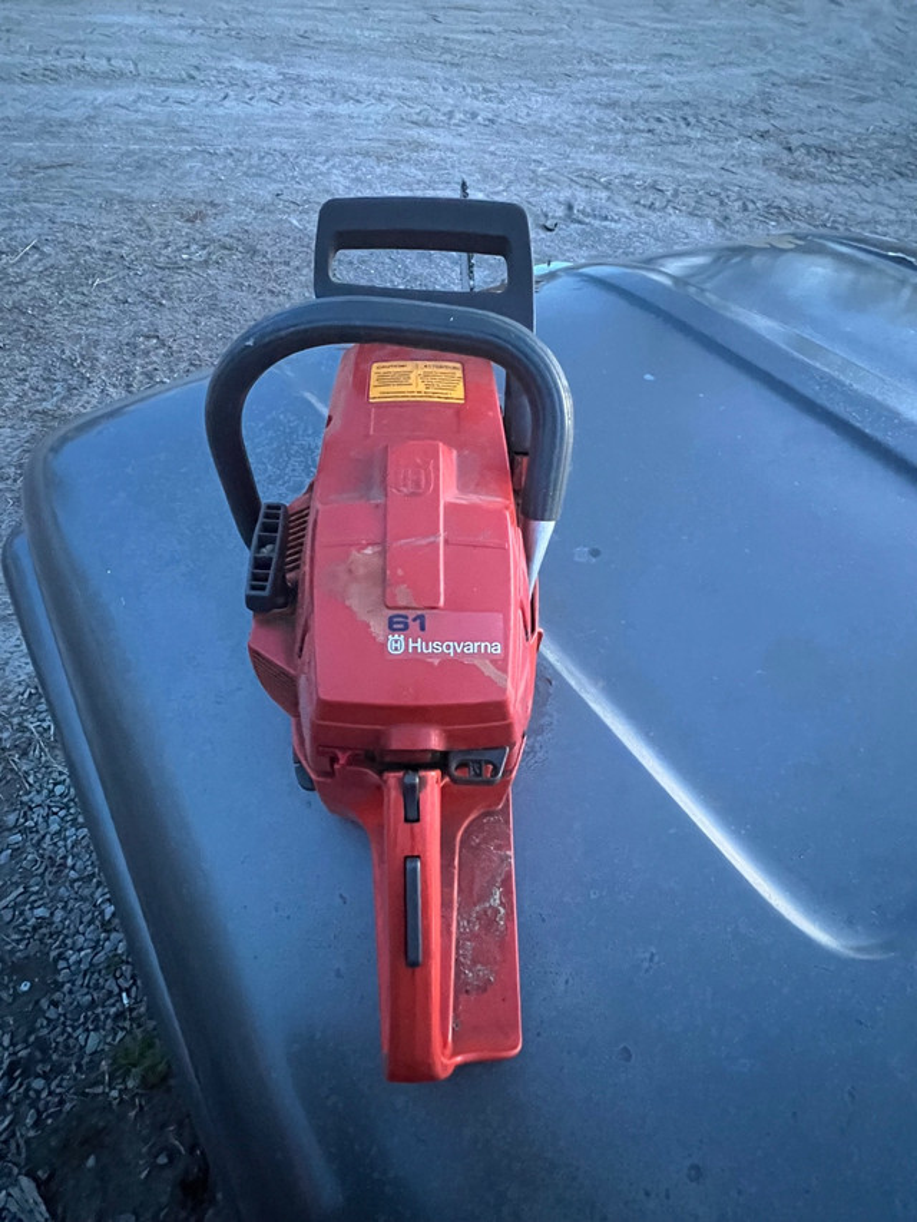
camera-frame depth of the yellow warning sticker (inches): 29.9
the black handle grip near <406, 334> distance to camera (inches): 26.8
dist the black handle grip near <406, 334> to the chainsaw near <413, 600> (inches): 6.1
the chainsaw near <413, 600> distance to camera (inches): 25.0
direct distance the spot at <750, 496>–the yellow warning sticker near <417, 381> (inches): 11.2
